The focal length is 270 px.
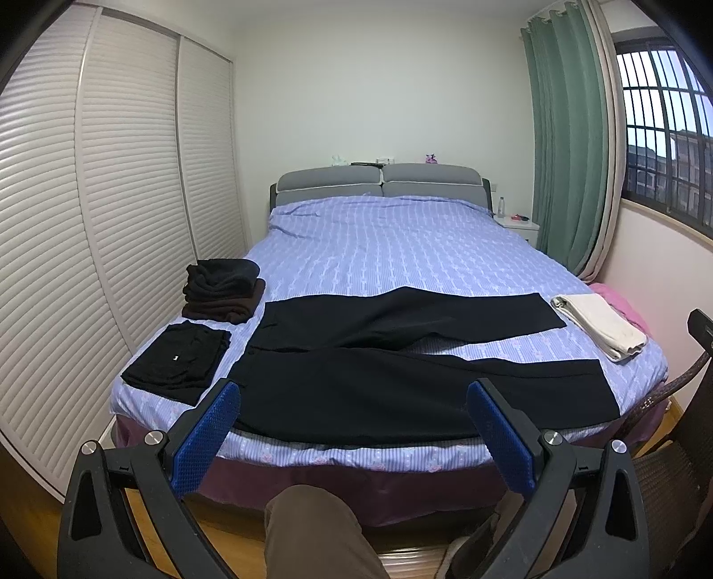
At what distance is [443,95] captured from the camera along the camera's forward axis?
1.885 meters

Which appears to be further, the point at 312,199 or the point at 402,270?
the point at 312,199

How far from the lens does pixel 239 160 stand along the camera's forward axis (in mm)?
2276

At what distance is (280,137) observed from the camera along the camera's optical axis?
7.134 ft

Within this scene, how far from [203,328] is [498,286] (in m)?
0.987

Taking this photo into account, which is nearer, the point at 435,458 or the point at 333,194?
the point at 435,458

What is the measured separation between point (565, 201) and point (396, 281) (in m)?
1.876

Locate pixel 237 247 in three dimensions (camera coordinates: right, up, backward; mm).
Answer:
(-1135, 528, -2447)

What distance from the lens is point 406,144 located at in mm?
2166

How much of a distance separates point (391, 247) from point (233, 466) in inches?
42.95

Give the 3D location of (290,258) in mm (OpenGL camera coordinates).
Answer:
(-293, 196, -1216)

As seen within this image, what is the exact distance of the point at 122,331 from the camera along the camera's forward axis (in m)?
1.036

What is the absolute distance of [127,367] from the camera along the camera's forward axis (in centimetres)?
53.9

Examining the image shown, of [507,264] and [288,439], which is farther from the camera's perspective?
[507,264]

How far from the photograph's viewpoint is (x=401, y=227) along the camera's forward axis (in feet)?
5.189

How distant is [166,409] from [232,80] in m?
2.914

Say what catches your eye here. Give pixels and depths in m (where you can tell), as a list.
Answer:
- bed (392, 250): 1.232 m
- flat folded black garment (178, 361): 0.596 m
- folded cream garment (600, 323)

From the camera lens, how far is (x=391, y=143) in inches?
85.54
